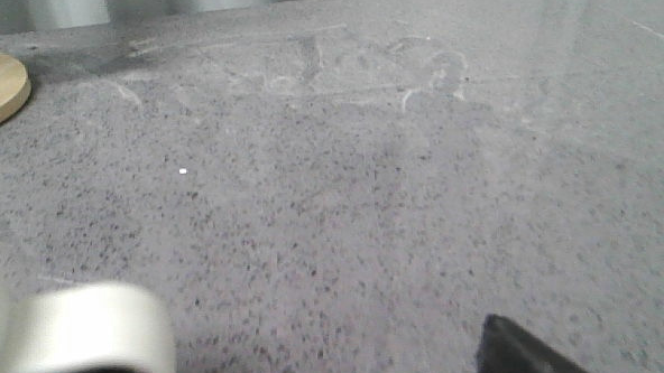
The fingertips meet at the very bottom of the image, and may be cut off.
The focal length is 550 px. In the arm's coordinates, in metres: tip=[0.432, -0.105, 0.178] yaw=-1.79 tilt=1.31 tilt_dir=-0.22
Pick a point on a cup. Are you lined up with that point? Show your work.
Cup: pixel (7, 345)
Where the gripper would land if lowered straight down: below the picture
Gap right in the picture ≈ -0.050 m
Gap up in the picture ≈ -0.013 m, after correcting for the viewing angle (in raw pixels, the point is above the landing spot)
Picture right, in the arm's axes = (cos(yaw), sin(yaw)) = (cos(-1.79), sin(-1.79)) = (-0.217, -0.976)
Picture up, in the arm's axes = (-sin(yaw), cos(yaw)) = (0.976, -0.217)
Move = gap right · picture right + gap up · picture up = -0.050 · (-0.217, -0.976) + (-0.013) · (0.976, -0.217) = (-0.002, 0.052) m
Target = tip + move = (0.432, -0.105) + (-0.002, 0.052) = (0.430, -0.053) m
Distance to move = √((-0.002)² + 0.052²) = 0.052 m
Lined up (within 0.02 m)? 0.052 ≥ 0.02, so no
